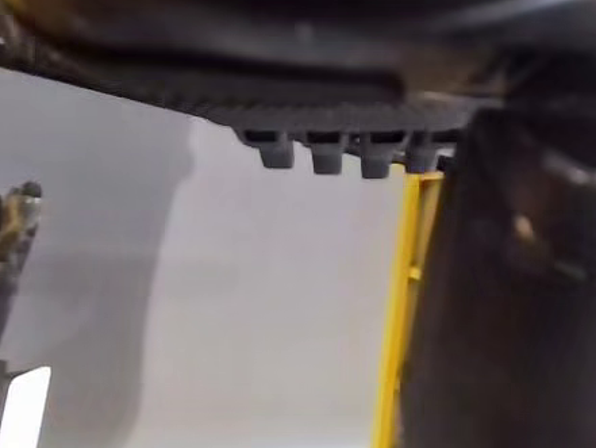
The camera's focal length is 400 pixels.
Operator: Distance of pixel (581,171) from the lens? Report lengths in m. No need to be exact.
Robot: 0.04m
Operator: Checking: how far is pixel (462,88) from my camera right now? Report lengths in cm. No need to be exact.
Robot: 5cm
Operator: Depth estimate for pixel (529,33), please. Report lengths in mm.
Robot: 44mm
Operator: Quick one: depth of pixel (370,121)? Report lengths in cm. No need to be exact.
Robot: 7cm
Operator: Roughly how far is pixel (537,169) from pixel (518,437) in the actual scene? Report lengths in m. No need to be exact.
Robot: 0.03m
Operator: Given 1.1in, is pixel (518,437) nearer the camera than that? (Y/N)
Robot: N
